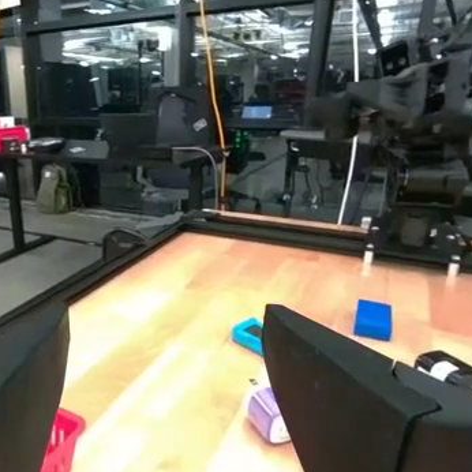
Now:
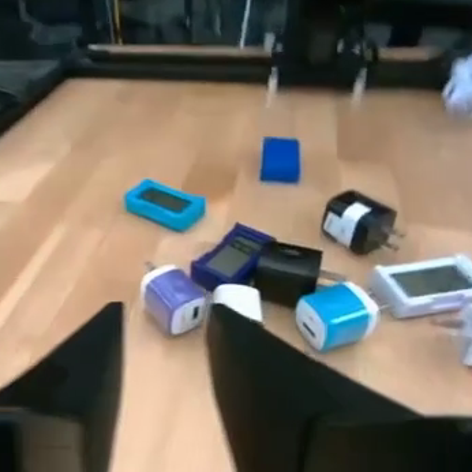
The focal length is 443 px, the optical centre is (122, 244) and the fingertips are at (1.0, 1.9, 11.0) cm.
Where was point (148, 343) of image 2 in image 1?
[248, 442]
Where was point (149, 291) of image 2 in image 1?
[253, 400]
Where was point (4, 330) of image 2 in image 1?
[127, 415]
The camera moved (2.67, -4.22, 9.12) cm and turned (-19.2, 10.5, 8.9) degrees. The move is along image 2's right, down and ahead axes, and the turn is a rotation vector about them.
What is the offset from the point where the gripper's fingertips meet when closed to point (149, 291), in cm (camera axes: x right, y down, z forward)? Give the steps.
In image 1: (253, 400)
Lens distortion: small
Corrected for the turn = (253, 400) rotated by (19.2, -10.5, -8.9) degrees = (173, 229)
Parallax in y = 229 - 291 = -62 px
Pixels from centre = 229 - 244 = -15 px
Depth = (focal length × move down - pixels from centre × move ahead) / parallax = (443 × (-4.22) - (-15) × 9.12) / (-62) = (-1869.46 - (-136.8)) / (-62) = -1732.66 / (-62) = 27.9 cm
Right of the camera = (x - centre x) × depth / focal length = (149 - 122) × 27.9 / 443 = 1.7 cm
Down from the camera = (y - centre y) × depth / focal length = (291 - 244) × 27.9 / 443 = 3.0 cm
From the fingertips = (right, down, depth) - fingertips = (1.7, 3.0, 27.9) - (1.0, 1.9, 11.0) = (0.7, 1.1, 16.9) cm
Would the fingertips close on that exact spot? no
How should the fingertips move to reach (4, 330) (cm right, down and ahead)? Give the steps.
In image 1: (127, 415)
Lens distortion: small
Corrected for the turn = (127, 415) rotated by (19.2, -10.5, -8.9) degrees = (61, 263)
Parallax in y = 263 - 330 = -67 px
Pixels from centre = 263 - 244 = 19 px
Depth = (focal length × move down - pixels from centre × move ahead) / parallax = (443 × (-4.22) - 19 × 9.12) / (-67) = (-1869.46 - 173.28) / (-67) = -2042.74 / (-67) = 30.5 cm
Right of the camera = (x - centre x) × depth / focal length = (4 - 122) × 30.5 / 443 = -8.1 cm
Down from the camera = (y - centre y) × depth / focal length = (330 - 244) × 30.5 / 443 = 5.9 cm
From the fingertips = (right, down, depth) - fingertips = (-8.1, 5.9, 30.5) - (1.0, 1.9, 11.0) = (-9.1, 4.0, 19.5) cm
Would the fingertips close on that exact spot? no
